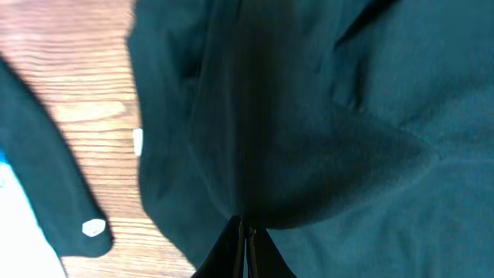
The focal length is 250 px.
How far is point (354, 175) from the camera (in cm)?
19.6
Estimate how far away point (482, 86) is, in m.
0.17
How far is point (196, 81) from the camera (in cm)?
20.1
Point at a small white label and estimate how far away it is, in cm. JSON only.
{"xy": [93, 226], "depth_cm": 25.7}
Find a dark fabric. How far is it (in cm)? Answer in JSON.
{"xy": [316, 100], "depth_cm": 19.2}
